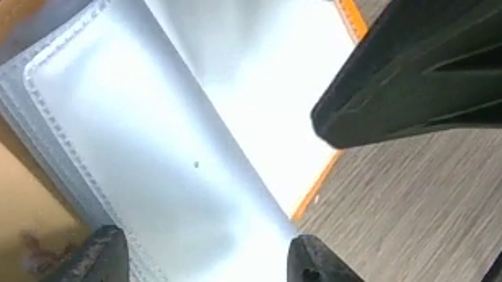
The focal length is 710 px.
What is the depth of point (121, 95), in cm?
13.4
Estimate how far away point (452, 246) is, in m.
0.290
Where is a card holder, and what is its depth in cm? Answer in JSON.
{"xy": [106, 106], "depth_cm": 13.2}
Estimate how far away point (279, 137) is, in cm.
18.6
